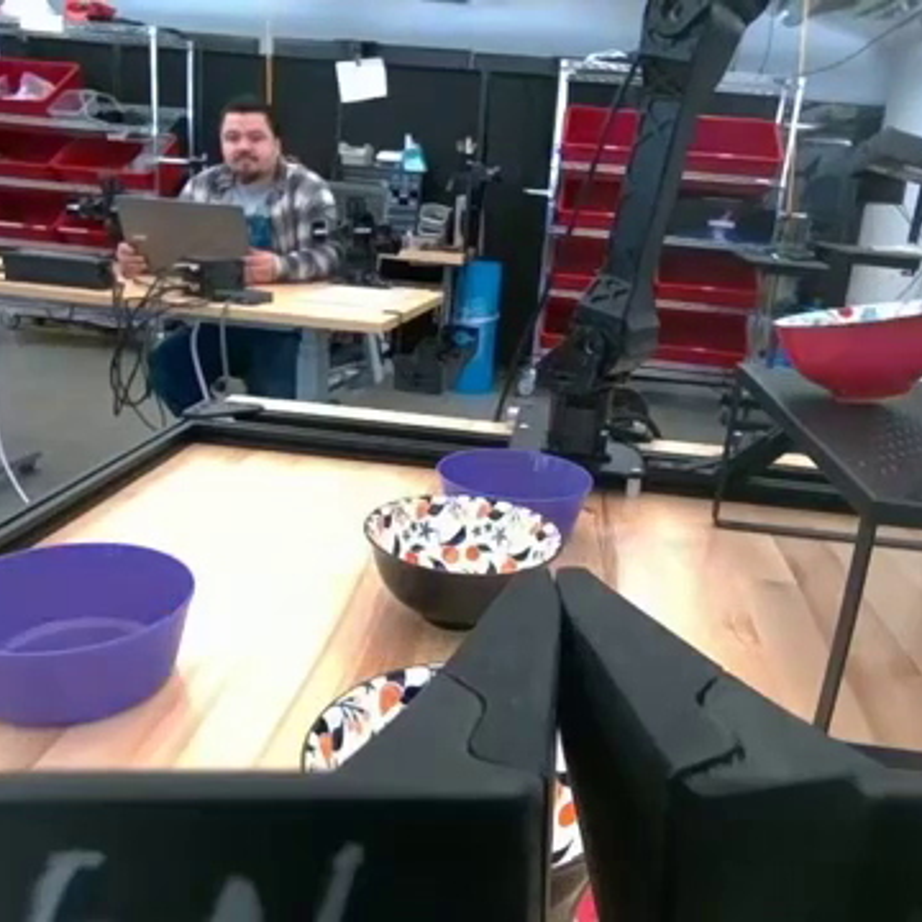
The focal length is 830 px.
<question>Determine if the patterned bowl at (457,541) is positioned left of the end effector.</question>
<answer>yes</answer>
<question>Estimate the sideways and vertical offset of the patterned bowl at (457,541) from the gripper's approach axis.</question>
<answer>left: 0.029 m and down: 0.175 m</answer>
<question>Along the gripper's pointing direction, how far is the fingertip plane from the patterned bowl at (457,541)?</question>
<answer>0.400 m</answer>
